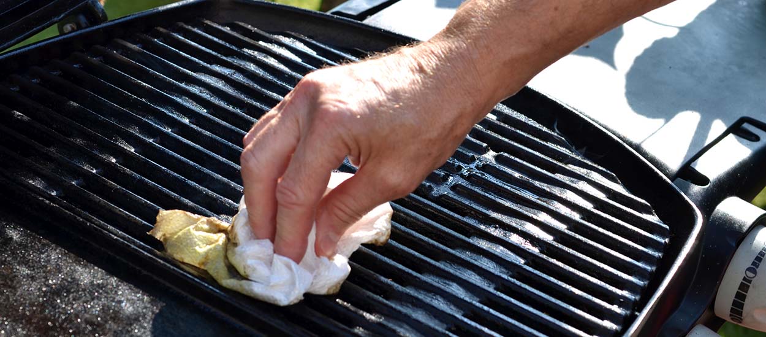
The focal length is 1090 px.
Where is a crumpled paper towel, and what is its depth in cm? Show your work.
Position in the image: (260, 256)
Endpoints: (149, 232), (382, 244)
Apparent size = sqrt((382 - 149)^2 + (244 - 232)^2) = 233 px
Real size: about 14.0 cm
Distance from the camera = focal length * real size / apparent size = 1090 * 14.0 / 233 = 65.5 cm
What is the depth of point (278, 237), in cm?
63.4
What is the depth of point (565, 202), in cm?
75.3
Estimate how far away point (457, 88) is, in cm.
62.8
